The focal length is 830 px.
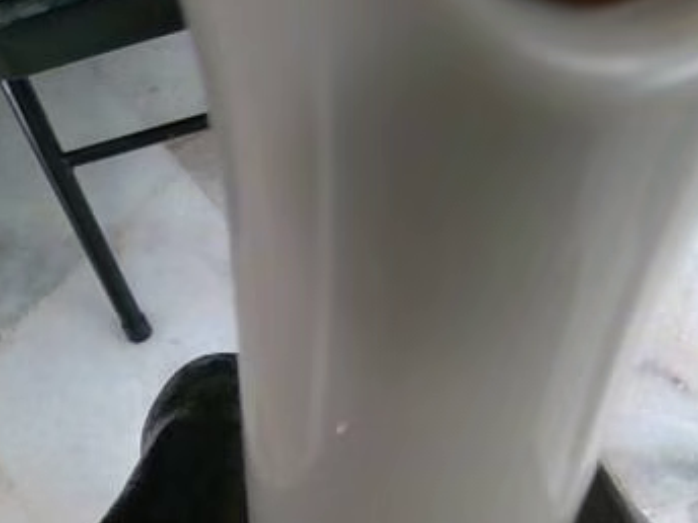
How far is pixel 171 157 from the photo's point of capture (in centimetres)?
84.0

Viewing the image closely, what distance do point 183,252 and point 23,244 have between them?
181 millimetres

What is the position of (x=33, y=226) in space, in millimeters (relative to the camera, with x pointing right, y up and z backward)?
(-332, 37, -841)

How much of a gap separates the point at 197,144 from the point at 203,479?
2.624 ft

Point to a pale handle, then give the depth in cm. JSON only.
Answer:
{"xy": [408, 262], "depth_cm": 5.4}

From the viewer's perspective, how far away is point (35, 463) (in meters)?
0.75

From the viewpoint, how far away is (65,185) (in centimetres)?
71.2

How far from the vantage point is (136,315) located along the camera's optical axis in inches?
29.89

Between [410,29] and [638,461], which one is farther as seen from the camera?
[638,461]

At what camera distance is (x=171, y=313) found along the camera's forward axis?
781mm

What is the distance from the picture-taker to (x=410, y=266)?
0.179ft

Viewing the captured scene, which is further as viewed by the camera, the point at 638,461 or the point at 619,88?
the point at 638,461

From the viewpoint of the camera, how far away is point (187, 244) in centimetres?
80.3

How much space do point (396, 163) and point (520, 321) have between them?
0.01m

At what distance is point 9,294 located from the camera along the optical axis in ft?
2.68

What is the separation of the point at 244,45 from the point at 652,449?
2.292ft

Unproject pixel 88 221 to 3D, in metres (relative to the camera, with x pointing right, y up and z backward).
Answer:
(-0.238, 0.035, -0.733)
